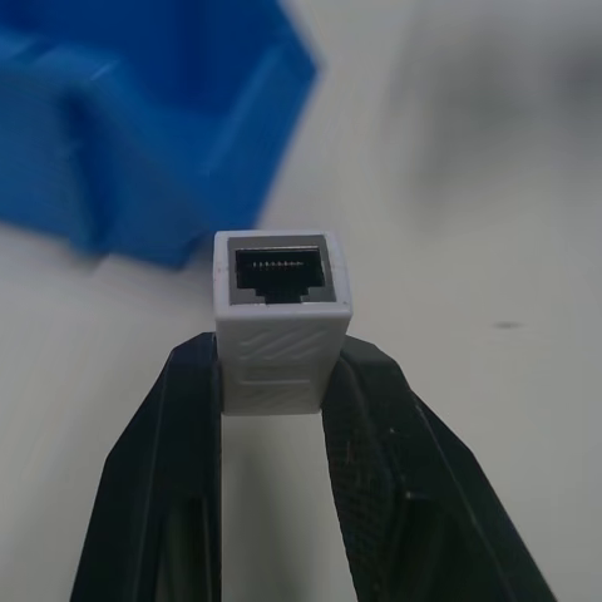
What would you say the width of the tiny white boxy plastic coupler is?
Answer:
21 millimetres.
